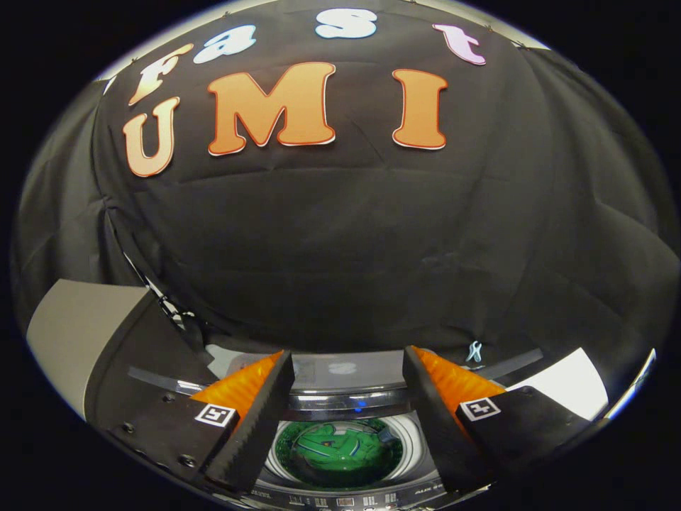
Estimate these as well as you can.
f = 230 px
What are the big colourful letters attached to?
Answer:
A dark cloth backdrop
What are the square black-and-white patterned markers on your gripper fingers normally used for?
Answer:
They are normally used so a camera can detect and track the position of the parts they are attached to.
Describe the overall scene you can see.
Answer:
A wide fisheye view shows a black cloth backdrop with colourful letters reading 'Fast UMI' across the top. At the bottom, two black and orange gripper fingers with square black-and-white markers reach in from either side. Between them is a shiny appliance-like object with a round opening showing something green inside.
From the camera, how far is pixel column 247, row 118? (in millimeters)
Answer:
around 498 mm
